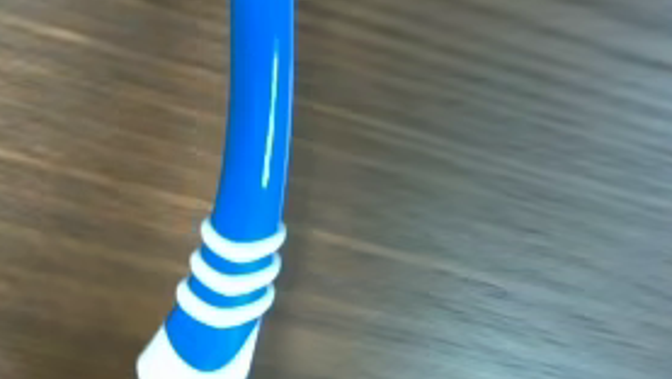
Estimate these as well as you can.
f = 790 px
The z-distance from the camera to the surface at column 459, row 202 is 9cm.
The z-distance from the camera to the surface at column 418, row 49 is 8cm.
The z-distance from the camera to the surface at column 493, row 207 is 9cm.
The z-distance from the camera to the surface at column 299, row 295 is 9cm.
